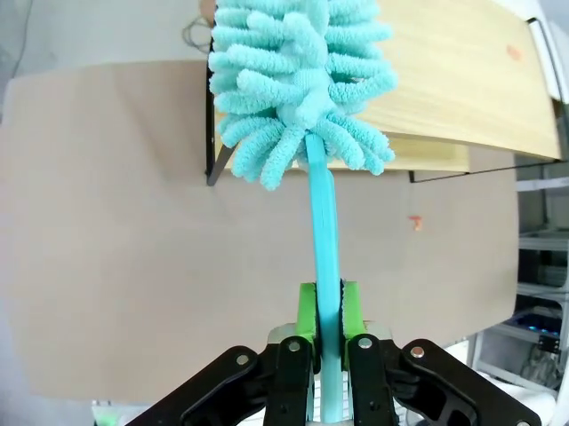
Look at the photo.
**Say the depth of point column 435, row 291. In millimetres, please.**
649 mm.

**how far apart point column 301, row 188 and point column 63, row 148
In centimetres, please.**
42.2 cm.

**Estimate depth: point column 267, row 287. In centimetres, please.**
54.3 cm.

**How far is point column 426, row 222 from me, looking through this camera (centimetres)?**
63.9 cm.

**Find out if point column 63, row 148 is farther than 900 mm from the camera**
No.

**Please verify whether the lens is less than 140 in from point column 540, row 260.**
Yes.

